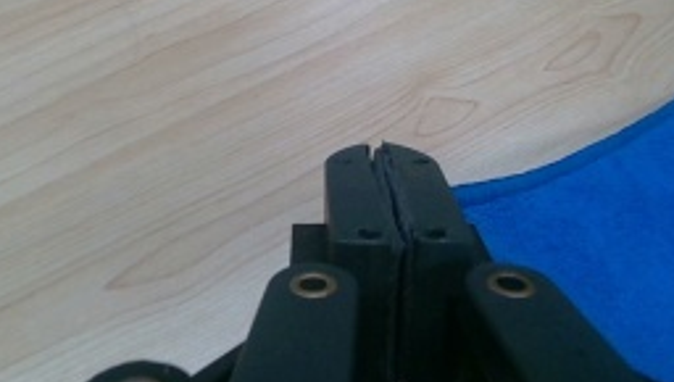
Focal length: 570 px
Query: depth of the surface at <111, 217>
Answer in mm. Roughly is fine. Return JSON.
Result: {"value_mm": 200}
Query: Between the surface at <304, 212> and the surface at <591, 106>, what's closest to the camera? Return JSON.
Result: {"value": "surface at <304, 212>"}
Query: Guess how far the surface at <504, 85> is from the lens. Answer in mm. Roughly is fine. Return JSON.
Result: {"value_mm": 241}
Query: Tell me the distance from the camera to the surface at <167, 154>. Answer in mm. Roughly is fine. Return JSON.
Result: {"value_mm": 214}
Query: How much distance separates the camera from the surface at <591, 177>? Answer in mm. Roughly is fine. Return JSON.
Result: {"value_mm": 223}
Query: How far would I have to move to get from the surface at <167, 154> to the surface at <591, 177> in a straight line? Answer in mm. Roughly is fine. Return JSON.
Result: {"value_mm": 162}
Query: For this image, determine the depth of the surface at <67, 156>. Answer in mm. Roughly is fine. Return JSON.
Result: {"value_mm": 210}
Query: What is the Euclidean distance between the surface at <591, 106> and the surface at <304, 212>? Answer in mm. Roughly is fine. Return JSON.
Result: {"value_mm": 130}
